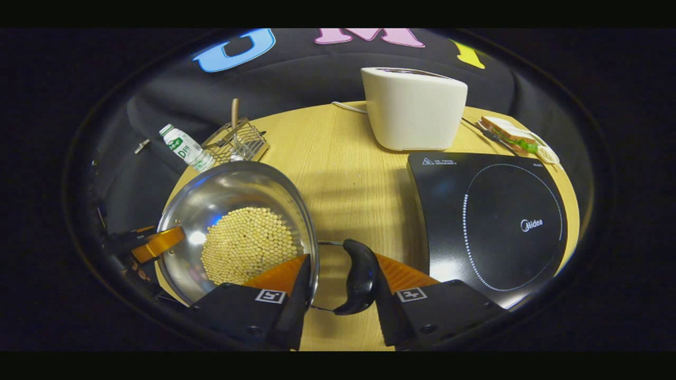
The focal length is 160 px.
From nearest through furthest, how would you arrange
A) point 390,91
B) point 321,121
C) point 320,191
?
point 390,91, point 320,191, point 321,121

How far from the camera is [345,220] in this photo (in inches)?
7.68

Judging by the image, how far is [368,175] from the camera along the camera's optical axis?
0.726 feet

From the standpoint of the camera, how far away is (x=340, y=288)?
15.2 centimetres

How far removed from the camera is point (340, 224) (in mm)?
194

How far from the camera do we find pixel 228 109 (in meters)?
0.43

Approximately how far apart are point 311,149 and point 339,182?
4.12 inches

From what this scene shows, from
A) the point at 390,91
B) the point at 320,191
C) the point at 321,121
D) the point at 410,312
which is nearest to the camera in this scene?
the point at 410,312

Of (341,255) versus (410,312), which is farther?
(341,255)

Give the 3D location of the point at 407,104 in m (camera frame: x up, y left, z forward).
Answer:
(0.136, -0.084, 0.141)

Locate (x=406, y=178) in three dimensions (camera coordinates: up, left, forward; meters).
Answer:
(0.038, -0.096, 0.206)

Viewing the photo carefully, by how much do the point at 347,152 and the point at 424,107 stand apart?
15.3 cm

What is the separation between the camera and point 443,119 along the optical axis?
14.4cm

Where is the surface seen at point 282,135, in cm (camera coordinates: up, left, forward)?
(18.0, 13.0, 32.6)

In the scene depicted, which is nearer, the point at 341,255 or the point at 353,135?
the point at 341,255

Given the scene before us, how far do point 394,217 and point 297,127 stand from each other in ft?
1.02

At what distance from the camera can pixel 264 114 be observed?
538 millimetres

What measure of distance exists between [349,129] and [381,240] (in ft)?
0.80

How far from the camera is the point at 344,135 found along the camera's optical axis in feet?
0.91

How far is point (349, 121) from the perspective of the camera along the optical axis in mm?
306

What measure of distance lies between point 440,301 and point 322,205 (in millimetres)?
186

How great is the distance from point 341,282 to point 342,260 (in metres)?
0.03

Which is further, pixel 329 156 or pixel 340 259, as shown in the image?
pixel 329 156
